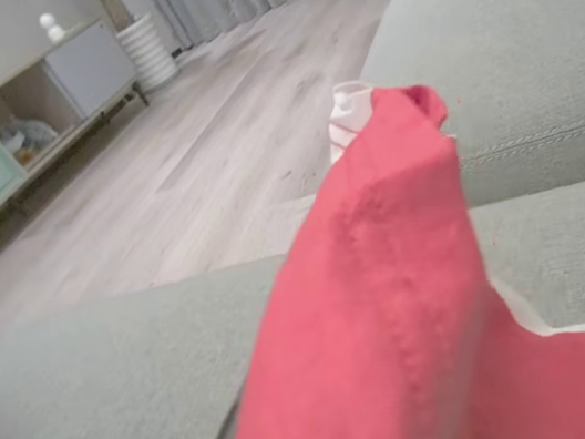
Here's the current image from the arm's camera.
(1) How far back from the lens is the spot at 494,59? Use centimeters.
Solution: I'd say 50.8 centimeters.
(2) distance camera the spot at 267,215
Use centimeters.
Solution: The spot at 267,215 sits about 133.0 centimeters away.
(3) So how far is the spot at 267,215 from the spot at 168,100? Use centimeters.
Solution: Best guess: 185.1 centimeters.
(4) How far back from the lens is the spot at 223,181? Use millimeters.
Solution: The spot at 223,181 sits about 1660 millimeters away.
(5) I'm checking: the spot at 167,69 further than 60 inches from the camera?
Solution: Yep
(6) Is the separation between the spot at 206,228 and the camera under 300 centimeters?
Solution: Yep
